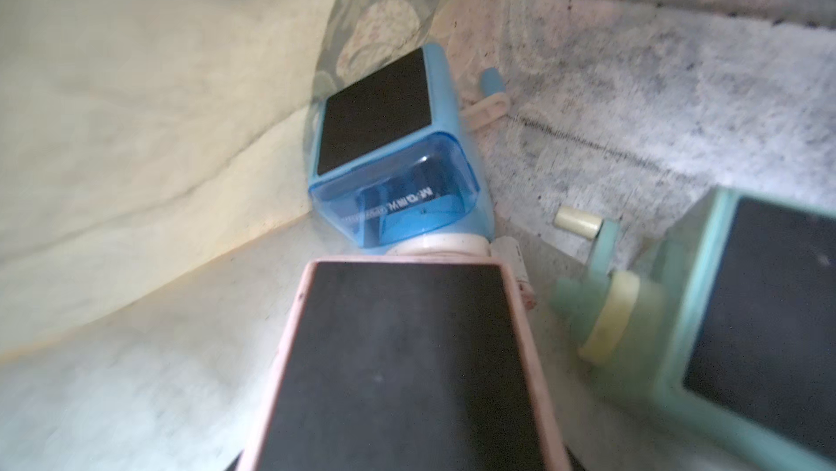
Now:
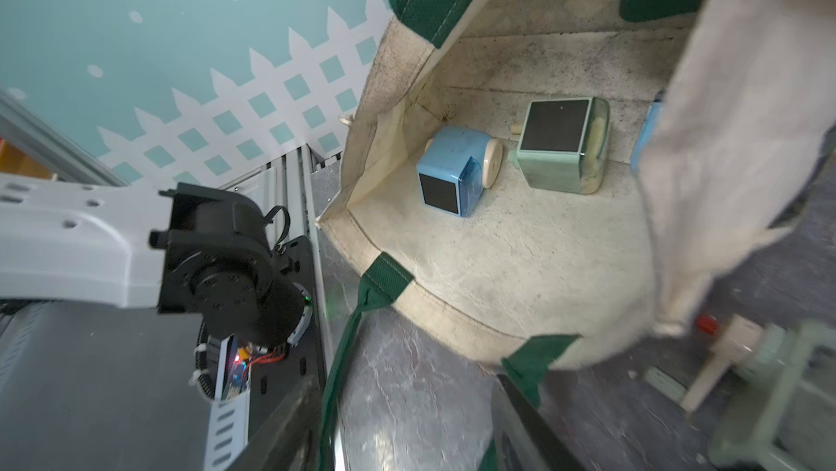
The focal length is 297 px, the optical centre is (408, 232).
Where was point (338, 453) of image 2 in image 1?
out of view
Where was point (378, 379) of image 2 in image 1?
out of view
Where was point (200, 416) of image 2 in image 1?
out of view
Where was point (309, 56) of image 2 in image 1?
out of view
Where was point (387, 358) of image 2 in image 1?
out of view
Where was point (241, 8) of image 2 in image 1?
out of view
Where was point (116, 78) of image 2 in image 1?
out of view
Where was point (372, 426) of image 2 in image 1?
out of view
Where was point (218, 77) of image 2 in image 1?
out of view
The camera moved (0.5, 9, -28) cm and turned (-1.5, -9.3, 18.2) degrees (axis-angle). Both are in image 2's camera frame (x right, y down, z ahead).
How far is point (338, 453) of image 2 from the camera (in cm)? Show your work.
Same point in image 1: out of view, so can't triangulate
Depth by eye ≈ 25.8 cm
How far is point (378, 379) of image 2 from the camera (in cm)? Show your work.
Same point in image 1: out of view, so can't triangulate
Depth by eye ≈ 28.3 cm
